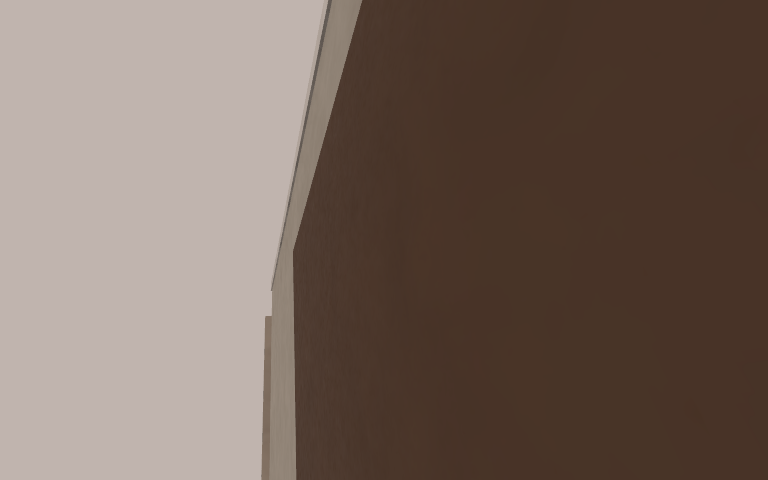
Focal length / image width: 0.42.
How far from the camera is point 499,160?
0.458 metres

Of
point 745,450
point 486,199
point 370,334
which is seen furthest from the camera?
point 370,334

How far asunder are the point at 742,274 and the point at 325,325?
53.23 inches

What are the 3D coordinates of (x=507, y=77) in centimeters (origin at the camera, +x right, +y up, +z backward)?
(16.5, 21.7, -45.0)

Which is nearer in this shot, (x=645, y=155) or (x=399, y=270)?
(x=645, y=155)

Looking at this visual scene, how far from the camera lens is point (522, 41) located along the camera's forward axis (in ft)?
1.402

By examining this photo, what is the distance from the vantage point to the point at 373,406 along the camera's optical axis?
2.834ft

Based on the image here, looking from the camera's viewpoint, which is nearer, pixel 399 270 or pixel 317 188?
pixel 399 270

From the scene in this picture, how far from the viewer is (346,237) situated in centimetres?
118.2

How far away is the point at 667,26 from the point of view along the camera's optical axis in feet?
0.903

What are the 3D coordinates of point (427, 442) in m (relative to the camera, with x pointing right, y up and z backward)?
(0.078, -0.362, -0.604)

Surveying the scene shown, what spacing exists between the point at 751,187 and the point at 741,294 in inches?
2.82

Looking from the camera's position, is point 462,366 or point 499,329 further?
point 462,366

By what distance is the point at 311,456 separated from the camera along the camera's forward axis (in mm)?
1604

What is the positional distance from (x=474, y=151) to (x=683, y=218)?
0.961ft

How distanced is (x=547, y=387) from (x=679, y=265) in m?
0.185

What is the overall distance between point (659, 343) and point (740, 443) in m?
0.072

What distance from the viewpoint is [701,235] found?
0.815ft

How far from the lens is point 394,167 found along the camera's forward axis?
802 millimetres

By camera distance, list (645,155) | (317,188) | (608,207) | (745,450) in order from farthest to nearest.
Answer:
(317,188) → (608,207) → (645,155) → (745,450)

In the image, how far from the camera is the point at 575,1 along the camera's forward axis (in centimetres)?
35.7

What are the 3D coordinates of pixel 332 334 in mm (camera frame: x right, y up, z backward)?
(-200, -368, -1314)

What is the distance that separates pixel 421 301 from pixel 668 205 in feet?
1.424
